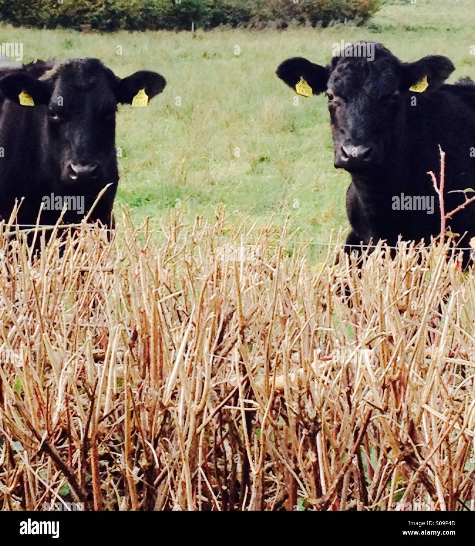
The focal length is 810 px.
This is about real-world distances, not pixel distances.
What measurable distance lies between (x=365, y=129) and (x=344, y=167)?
12.3 inches

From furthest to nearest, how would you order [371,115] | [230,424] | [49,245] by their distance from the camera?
[371,115] > [49,245] > [230,424]

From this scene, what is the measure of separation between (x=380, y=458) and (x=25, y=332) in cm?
94

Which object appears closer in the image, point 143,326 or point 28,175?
point 143,326

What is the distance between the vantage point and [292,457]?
1798 millimetres

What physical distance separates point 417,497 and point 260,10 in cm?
341

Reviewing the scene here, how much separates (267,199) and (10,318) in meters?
2.66

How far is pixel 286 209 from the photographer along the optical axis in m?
4.64

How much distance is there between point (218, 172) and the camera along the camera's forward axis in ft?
15.7

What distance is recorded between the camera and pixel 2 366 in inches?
76.8

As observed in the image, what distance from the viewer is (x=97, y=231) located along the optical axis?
121 inches

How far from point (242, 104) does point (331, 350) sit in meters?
2.81

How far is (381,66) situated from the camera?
4750 mm

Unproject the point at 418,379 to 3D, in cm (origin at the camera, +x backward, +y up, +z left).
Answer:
(-185, -24, -41)

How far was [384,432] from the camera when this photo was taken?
5.56ft

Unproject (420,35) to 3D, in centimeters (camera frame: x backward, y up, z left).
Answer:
(-480, 140, -108)

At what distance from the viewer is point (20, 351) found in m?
1.72

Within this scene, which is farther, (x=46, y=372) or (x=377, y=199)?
(x=377, y=199)

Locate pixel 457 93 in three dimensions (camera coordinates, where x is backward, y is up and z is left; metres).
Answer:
(-5.18, 1.14, -1.41)

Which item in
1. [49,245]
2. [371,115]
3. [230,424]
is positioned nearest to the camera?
[230,424]

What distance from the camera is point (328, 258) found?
2447mm

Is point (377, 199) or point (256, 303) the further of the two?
point (377, 199)

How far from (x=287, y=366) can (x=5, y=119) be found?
3945 millimetres
